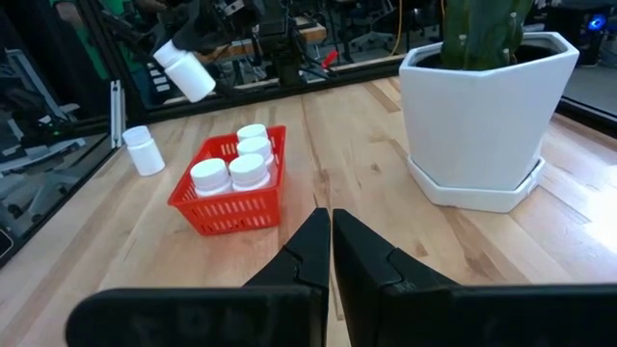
From the gripper camera's point of view, where exactly is the tall green cactus? Please answer with x, y, z in inches using the axes x forward, y right, z up.
9.6, 5.5, 4.6
Taking the camera as the origin, where is the bottle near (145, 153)? Express it as x, y, z in inches along x forward, y right, z up.
18.8, -9.8, 1.1
